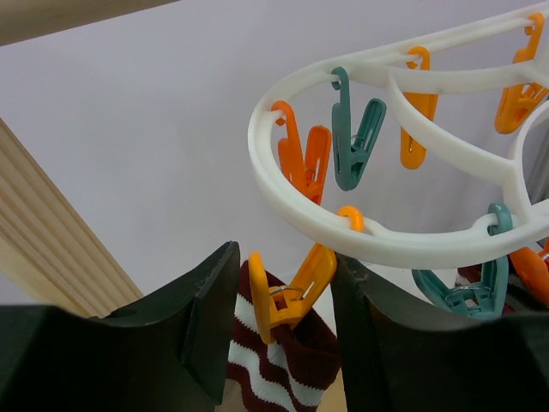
If the robot kept only the left half of the image, would the orange clothespin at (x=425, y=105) still be visible?
[A] yes
[B] no
Answer: B
If a wipe transition reveals the image starting from the left edge, is the gripper revealed after or before the orange clothespin?
[A] after
[B] before
Answer: B
